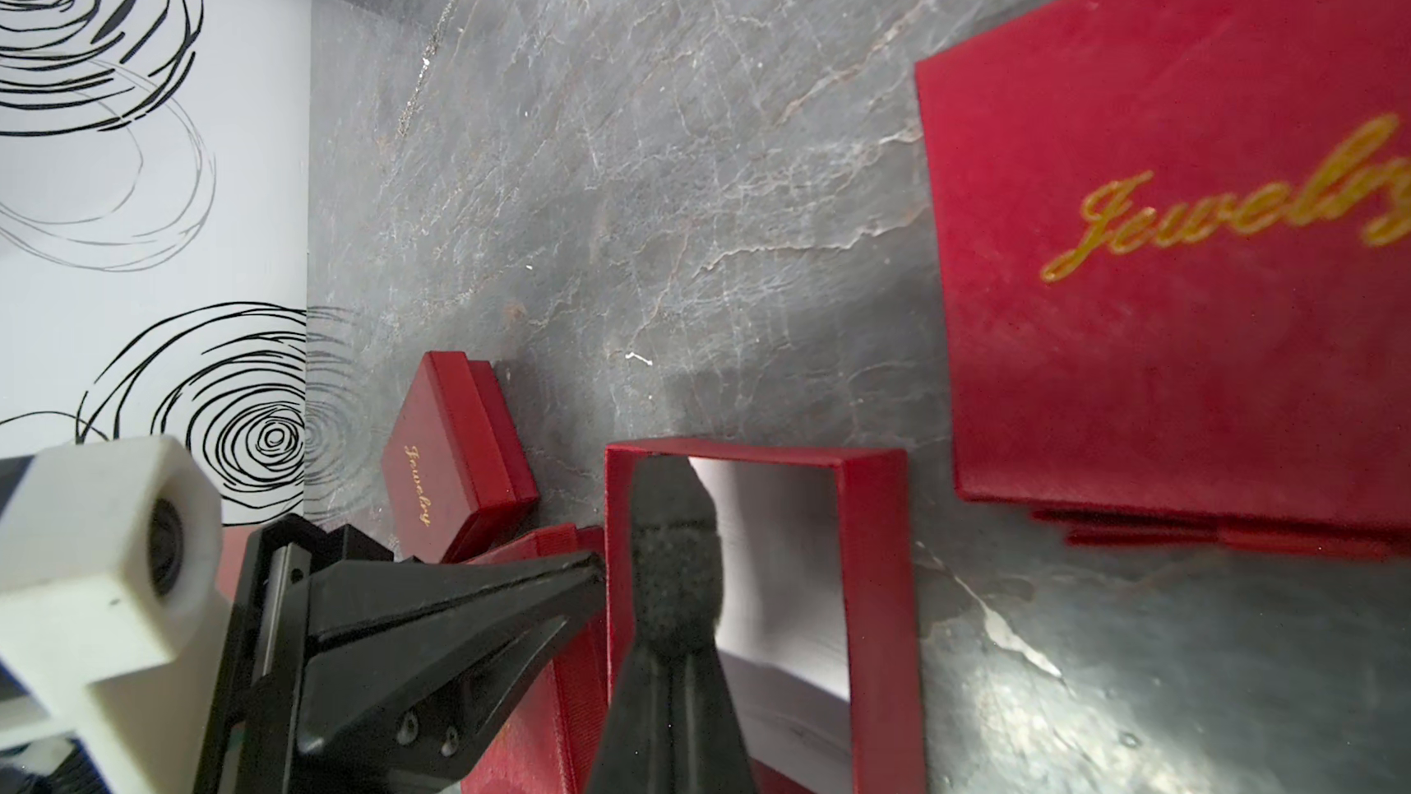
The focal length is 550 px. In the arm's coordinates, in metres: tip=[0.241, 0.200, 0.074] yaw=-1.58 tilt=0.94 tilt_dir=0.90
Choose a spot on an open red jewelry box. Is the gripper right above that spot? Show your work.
Open red jewelry box: at (877, 579)
Where the gripper would land: (867, 569)
Error right in the picture ≈ 0.012 m
Error up in the picture ≈ 0.004 m
Picture right, in the arm's axes = (cos(yaw), sin(yaw)) = (cos(-1.58), sin(-1.58)) = (-0.009, -1.000)
Picture up, in the arm's axes = (-sin(yaw), cos(yaw)) = (1.000, -0.009)
Move = error right × picture right + error up × picture up = 0.012 × (-0.009, -1.000) + 0.004 × (1.000, -0.009) = (0.004, -0.012) m
New position = tip + move = (0.241, 0.200) + (0.004, -0.012) = (0.245, 0.188) m
Length of the move = √(0.004² + (-0.012)²) = 0.013 m
Lined up (within 0.02 m)? 0.013 < 0.02, so yes
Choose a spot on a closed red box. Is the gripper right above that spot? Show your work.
Closed red box: at (449, 467)
Where the gripper would land: (867, 569)
Error right in the picture ≈ -0.176 m
Error up in the picture ≈ 0.008 m
Picture right, in the arm's axes = (cos(yaw), sin(yaw)) = (cos(-1.58), sin(-1.58)) = (-0.009, -1.000)
Picture up, in the arm's axes = (-sin(yaw), cos(yaw)) = (1.000, -0.009)
Move = error right × picture right + error up × picture up = -0.176 × (-0.009, -1.000) + 0.008 × (1.000, -0.009) = (0.010, 0.176) m
New position = tip + move = (0.241, 0.200) + (0.010, 0.176) = (0.251, 0.376) m
Length of the move = √(0.010² + 0.176²) = 0.176 m
Lined up (within 0.02 m)? 0.176 ≥ 0.02, so no
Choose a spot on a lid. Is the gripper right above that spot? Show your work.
Lid: at (1177, 239)
Where the gripper would land: (867, 569)
Error right in the picture ≈ 0.063 m
Error up in the picture ≈ 0.066 m
Picture right, in the arm's axes = (cos(yaw), sin(yaw)) = (cos(-1.58), sin(-1.58)) = (-0.009, -1.000)
Picture up, in the arm's axes = (-sin(yaw), cos(yaw)) = (1.000, -0.009)
Move = error right × picture right + error up × picture up = 0.063 × (-0.009, -1.000) + 0.066 × (1.000, -0.009) = (0.065, -0.064) m
New position = tip + move = (0.241, 0.200) + (0.065, -0.064) = (0.306, 0.136) m
Length of the move = √(0.065² + (-0.064)²) = 0.091 m
Lined up (within 0.02 m)? 0.091 ≥ 0.02, so no
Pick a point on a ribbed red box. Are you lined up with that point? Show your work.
Ribbed red box: at (566, 729)
Where the gripper would land: (867, 569)
Error right in the picture ≈ -0.084 m
Error up in the picture ≈ -0.060 m
Picture right, in the arm's axes = (cos(yaw), sin(yaw)) = (cos(-1.58), sin(-1.58)) = (-0.009, -1.000)
Picture up, in the arm's axes = (-sin(yaw), cos(yaw)) = (1.000, -0.009)
Move = error right × picture right + error up × picture up = -0.084 × (-0.009, -1.000) + (-0.060) × (1.000, -0.009) = (-0.059, 0.085) m
New position = tip + move = (0.241, 0.200) + (-0.059, 0.085) = (0.182, 0.285) m
Length of the move = √((-0.059)² + 0.085²) = 0.103 m
Lined up (within 0.02 m)? 0.103 ≥ 0.02, so no
